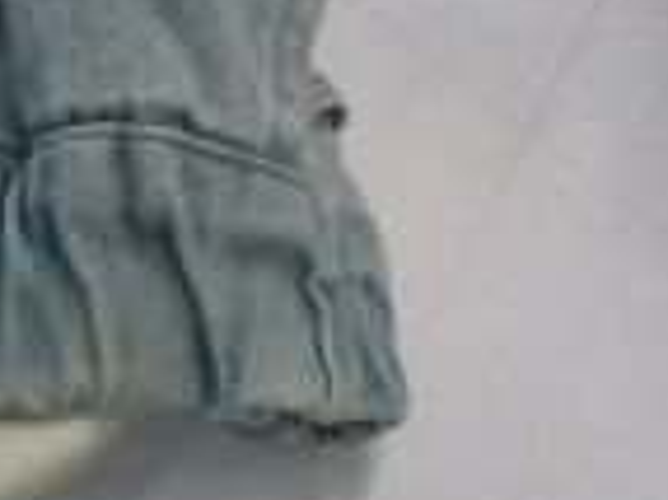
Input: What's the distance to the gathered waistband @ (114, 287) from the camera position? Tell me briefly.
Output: The camera is separated from the gathered waistband @ (114, 287) by 0.155 m.
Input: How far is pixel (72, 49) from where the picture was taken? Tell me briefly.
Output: Pixel (72, 49) has a depth from the camera of 0.162 m.
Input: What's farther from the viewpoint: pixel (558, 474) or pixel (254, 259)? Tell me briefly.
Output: In this photo, of pixel (558, 474) and pixel (254, 259), the more distant one is pixel (558, 474).
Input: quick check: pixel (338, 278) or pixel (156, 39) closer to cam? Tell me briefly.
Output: For pixel (338, 278) versus pixel (156, 39), closer to the camera is pixel (156, 39).
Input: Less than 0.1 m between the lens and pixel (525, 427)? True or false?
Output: false
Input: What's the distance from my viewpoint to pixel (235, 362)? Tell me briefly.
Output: The camera is separated from pixel (235, 362) by 0.169 m.
